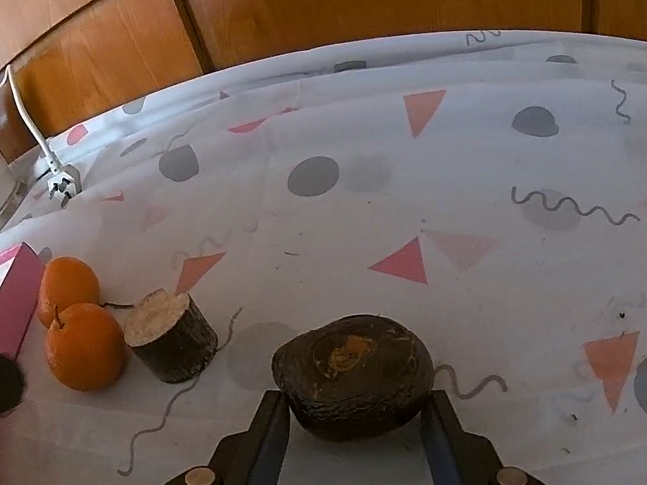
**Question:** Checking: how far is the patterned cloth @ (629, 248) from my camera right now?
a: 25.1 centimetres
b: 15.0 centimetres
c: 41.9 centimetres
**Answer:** b: 15.0 centimetres

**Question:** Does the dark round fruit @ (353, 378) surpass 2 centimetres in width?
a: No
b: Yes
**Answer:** b: Yes

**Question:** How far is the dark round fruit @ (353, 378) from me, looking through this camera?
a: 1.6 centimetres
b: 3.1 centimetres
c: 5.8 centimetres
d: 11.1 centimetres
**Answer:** d: 11.1 centimetres

